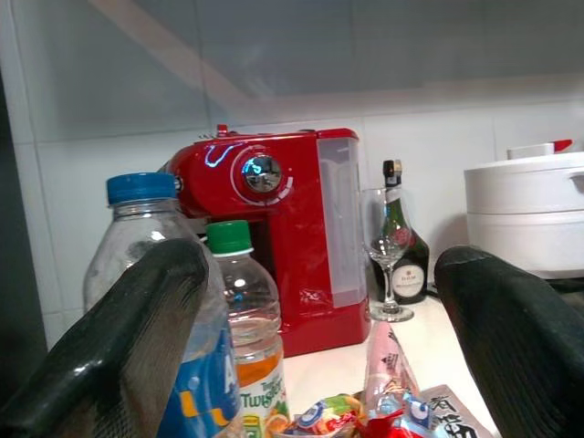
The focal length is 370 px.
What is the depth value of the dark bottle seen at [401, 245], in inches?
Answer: 23.2 in
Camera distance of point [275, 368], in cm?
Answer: 25.0 cm
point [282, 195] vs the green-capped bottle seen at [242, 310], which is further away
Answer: Point [282, 195]
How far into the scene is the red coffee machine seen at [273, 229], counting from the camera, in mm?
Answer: 464 mm
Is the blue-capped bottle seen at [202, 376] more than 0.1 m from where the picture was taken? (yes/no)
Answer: Yes
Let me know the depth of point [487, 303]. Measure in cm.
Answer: 7.6 cm
